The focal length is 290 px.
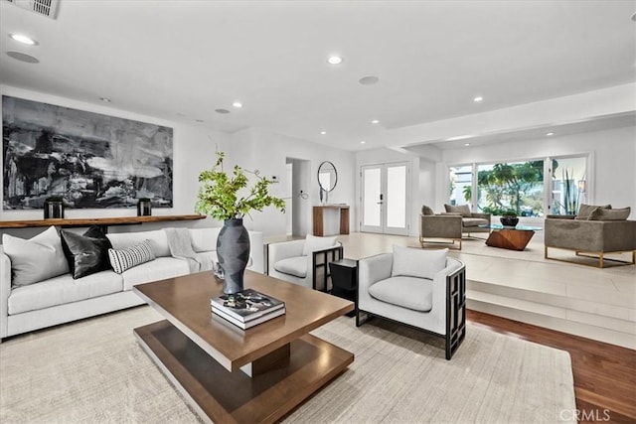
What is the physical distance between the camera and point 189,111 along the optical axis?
505 centimetres

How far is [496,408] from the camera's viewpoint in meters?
1.59

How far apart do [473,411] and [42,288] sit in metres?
3.28

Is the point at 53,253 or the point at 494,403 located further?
the point at 53,253

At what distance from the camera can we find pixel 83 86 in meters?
4.00

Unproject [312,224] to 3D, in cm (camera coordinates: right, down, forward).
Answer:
(-14, 34, 764)

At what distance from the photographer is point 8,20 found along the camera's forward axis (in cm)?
254

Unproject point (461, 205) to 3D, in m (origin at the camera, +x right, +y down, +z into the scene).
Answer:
(4.07, -0.20, 8.23)

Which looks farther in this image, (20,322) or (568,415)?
(20,322)

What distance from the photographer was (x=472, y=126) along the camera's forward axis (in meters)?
5.23

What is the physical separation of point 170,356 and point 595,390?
2658mm

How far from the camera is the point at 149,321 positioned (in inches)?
106

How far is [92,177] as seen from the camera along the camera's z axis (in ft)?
15.6

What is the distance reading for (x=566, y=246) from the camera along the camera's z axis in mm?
4523

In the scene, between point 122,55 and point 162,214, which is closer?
point 122,55

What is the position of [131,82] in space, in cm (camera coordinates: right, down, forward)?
(-248, -172, 386)

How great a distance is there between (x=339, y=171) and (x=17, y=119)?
6.50m

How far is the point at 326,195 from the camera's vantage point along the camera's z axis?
26.1 ft

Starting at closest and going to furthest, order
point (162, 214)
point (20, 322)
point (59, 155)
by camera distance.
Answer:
1. point (20, 322)
2. point (59, 155)
3. point (162, 214)

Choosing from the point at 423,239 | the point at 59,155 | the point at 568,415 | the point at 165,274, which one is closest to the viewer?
the point at 568,415

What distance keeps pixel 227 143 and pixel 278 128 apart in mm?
1299

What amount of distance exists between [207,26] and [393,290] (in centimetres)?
282
